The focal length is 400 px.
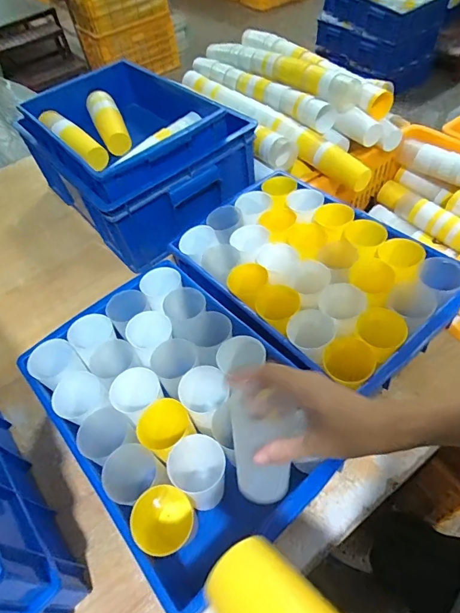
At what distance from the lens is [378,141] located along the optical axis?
90.7cm

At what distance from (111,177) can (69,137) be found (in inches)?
8.65

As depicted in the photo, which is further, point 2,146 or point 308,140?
point 2,146

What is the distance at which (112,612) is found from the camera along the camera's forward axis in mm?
465

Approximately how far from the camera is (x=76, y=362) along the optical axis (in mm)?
578

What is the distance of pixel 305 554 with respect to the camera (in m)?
0.468

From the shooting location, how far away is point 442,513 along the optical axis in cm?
95.5

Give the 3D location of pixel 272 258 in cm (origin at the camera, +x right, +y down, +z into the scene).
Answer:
(6.6, -7.5, 63.1)

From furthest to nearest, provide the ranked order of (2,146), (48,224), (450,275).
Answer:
(2,146) → (48,224) → (450,275)

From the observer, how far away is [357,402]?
35.7cm

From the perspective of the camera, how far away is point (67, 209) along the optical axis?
0.963 m

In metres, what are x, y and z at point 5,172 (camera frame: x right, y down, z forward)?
(-0.606, -0.362, 1.087)

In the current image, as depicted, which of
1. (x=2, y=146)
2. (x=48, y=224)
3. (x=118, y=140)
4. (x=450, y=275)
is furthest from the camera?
(x=2, y=146)

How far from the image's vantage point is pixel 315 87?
3.028ft

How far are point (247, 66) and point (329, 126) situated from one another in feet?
1.142

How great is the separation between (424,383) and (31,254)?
812 millimetres

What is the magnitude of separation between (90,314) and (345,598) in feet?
3.142

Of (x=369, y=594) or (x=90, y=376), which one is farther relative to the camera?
(x=369, y=594)

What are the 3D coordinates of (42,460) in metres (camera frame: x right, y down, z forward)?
(-0.271, 0.222, 0.583)

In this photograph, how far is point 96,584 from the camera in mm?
485

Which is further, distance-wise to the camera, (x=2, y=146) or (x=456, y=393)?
(x=2, y=146)

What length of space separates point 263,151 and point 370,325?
0.527 meters

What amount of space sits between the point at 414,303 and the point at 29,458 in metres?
0.590
